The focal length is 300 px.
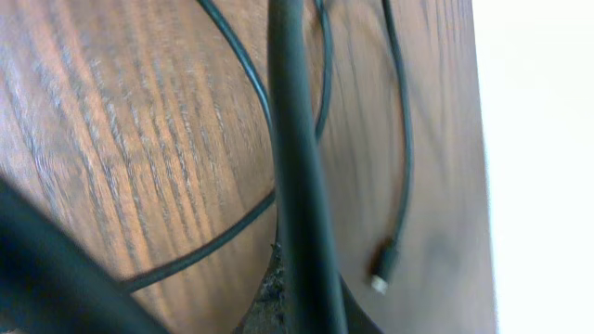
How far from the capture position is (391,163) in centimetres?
19.7

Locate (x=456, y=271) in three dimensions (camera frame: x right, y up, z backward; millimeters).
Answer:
(141, -92, -259)

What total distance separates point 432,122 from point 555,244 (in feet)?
0.463

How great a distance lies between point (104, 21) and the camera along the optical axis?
0.340 feet

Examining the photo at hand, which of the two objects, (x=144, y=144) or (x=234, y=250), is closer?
(x=144, y=144)

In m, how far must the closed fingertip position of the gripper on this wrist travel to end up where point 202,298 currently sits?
0.059

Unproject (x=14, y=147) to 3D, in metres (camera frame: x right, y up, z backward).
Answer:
(-0.087, 0.006, -0.093)

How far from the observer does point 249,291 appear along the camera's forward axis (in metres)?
0.144

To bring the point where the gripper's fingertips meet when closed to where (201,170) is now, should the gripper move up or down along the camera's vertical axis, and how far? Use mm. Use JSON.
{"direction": "up", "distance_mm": 33}

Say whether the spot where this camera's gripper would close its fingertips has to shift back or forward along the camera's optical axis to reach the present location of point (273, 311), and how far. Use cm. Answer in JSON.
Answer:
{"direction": "back", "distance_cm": 3.4}

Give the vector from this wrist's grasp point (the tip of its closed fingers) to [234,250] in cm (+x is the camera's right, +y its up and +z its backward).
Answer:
(-2.7, -0.4, -4.3)

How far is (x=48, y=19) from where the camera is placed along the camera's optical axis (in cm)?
9.5

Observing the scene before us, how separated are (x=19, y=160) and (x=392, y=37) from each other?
0.192 meters

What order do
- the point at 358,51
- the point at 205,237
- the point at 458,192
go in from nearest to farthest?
the point at 205,237, the point at 358,51, the point at 458,192

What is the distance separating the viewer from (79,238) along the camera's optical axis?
105mm

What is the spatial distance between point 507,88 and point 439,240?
0.425ft

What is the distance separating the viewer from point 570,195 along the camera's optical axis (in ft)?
0.716

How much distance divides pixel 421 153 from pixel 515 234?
0.127 meters

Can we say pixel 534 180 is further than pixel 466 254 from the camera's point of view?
No

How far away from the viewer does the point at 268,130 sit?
0.144 m

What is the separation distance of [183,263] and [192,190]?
0.031 meters

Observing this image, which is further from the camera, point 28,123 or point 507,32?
point 507,32

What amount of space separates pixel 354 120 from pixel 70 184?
0.137m

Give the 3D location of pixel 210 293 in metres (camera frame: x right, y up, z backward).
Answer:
(-0.037, -0.057, -0.133)

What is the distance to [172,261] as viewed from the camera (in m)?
0.123

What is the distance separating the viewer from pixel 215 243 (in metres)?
0.133

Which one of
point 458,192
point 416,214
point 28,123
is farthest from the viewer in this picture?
point 458,192
